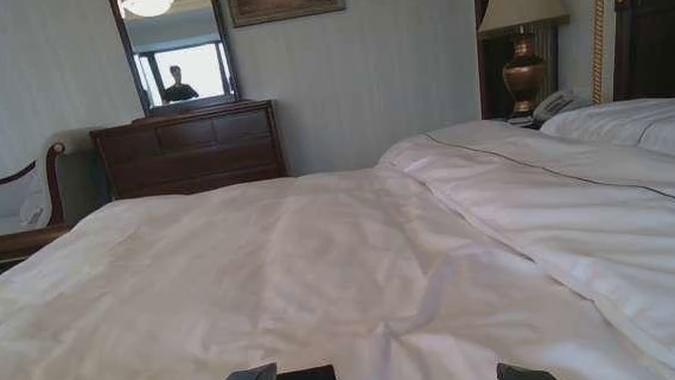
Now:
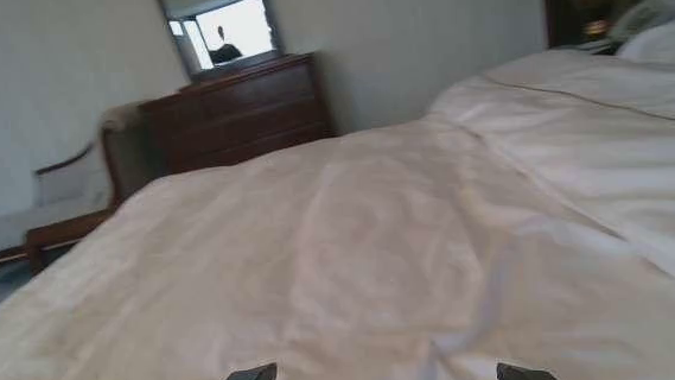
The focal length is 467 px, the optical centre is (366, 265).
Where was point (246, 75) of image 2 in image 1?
[204, 114]
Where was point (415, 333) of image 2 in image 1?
[372, 322]
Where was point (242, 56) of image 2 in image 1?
[198, 96]
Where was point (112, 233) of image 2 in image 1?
[73, 244]
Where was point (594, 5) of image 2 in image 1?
[523, 88]
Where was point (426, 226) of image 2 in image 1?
[379, 248]
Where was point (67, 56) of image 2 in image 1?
[17, 75]
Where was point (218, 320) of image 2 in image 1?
[198, 312]
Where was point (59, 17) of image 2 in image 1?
[15, 37]
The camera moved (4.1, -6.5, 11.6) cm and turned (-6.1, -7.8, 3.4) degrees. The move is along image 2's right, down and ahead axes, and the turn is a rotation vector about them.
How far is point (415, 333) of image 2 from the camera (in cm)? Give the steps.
In image 1: (372, 322)
Lens distortion: small
Corrected for the turn = (372, 322) rotated by (6.1, 7.8, -3.4) degrees = (438, 270)
Shift in y = 270 - 333 = -63 px
Pixels from centre = 270 - 265 = 5 px
Depth = (focal length * move down - pixels from centre * move ahead) / shift = (467 * (-6.5) - 5 * 11.6) / (-63) = (-3035.5 - 58) / (-63) = -3093.5 / (-63) = 49.1 cm
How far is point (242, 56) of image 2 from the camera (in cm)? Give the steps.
In image 1: (198, 96)
Lens distortion: small
Corrected for the turn = (198, 96) rotated by (6.1, 7.8, -3.4) degrees = (250, 54)
Shift in x = 250 - 242 = 8 px, too small to triangulate
Estimated depth: about 322.6 cm
